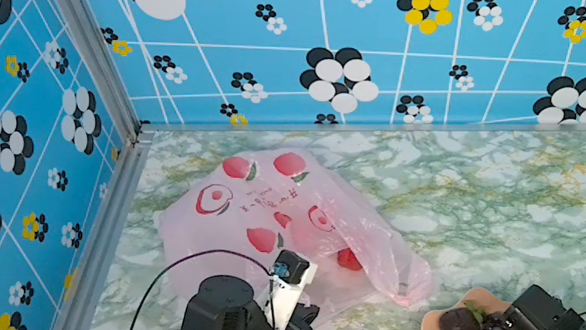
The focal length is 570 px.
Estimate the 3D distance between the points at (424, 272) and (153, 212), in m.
0.54
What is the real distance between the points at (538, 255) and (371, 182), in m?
0.35
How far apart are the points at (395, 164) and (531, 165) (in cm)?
27.8
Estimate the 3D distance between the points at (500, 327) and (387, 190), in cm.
36.6
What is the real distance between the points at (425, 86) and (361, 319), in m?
0.52
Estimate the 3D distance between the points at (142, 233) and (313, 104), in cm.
43.3
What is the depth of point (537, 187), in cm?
113.2
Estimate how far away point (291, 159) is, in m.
0.97
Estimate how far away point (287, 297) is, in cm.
66.2
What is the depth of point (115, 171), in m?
1.22
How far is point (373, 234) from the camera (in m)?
0.92
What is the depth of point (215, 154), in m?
1.19
